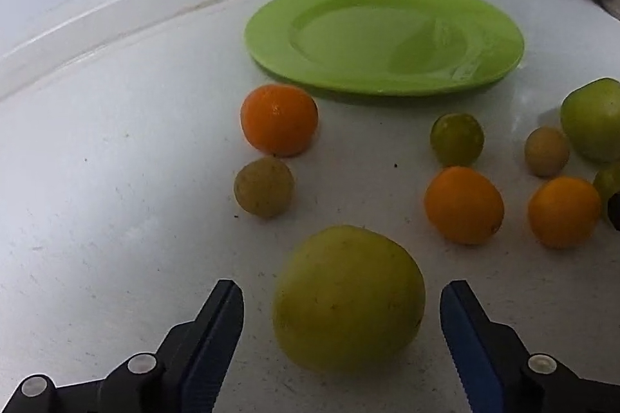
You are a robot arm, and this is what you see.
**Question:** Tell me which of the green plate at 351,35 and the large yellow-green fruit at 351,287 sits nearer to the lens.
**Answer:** The large yellow-green fruit.

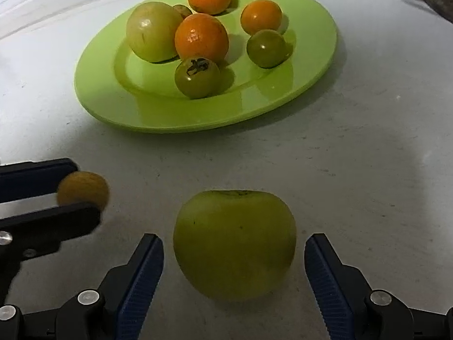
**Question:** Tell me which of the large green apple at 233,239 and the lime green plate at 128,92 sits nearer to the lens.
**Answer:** The large green apple.

